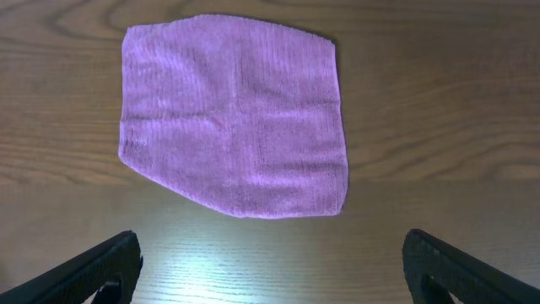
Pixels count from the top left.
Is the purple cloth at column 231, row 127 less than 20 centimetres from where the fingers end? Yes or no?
No.
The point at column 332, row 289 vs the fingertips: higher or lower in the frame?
Lower.
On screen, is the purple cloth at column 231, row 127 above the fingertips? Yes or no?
Yes.
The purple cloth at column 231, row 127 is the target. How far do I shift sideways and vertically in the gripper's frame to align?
Left by 5.0 centimetres, then down by 5.4 centimetres.
